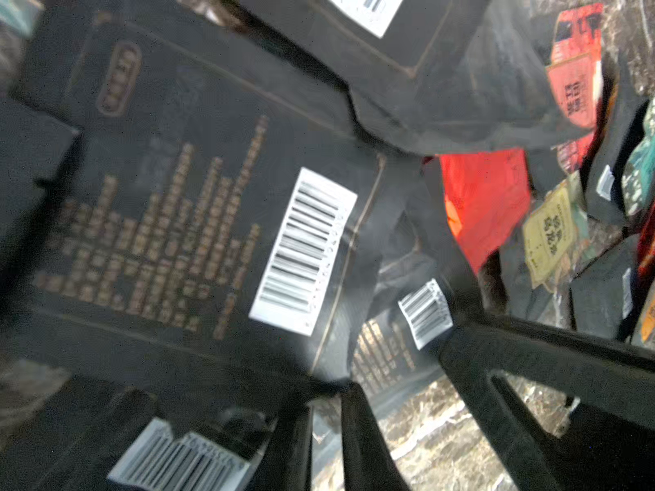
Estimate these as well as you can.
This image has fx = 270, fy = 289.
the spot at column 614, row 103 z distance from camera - 16.3 cm.
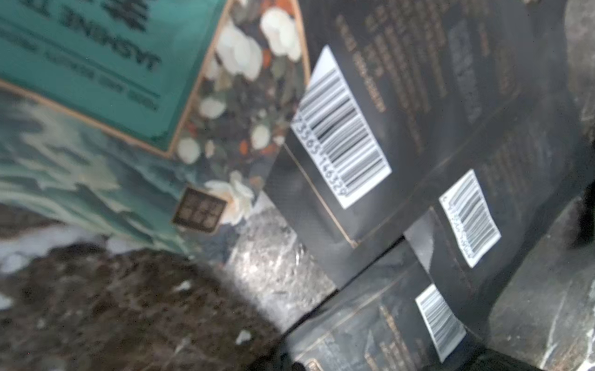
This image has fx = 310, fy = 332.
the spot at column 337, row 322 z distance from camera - 9.9 cm.
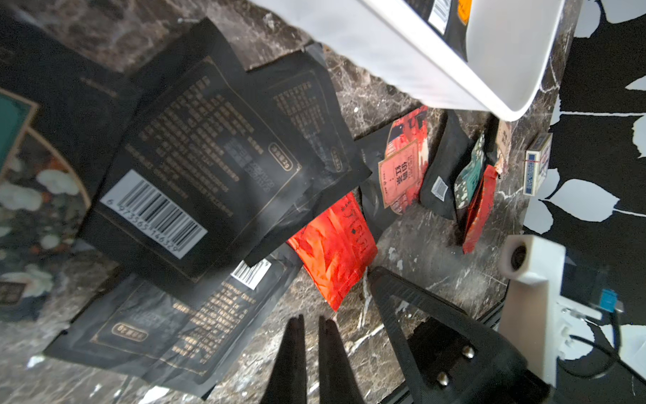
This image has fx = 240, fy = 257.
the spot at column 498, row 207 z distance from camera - 38.9 cm.
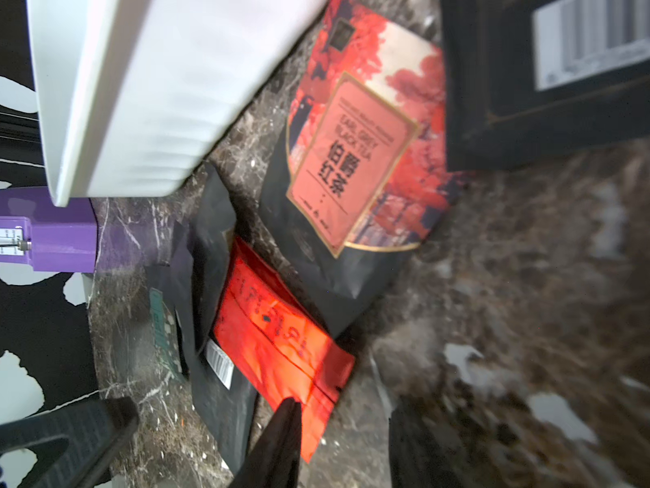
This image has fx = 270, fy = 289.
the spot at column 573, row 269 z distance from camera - 6.1 cm.
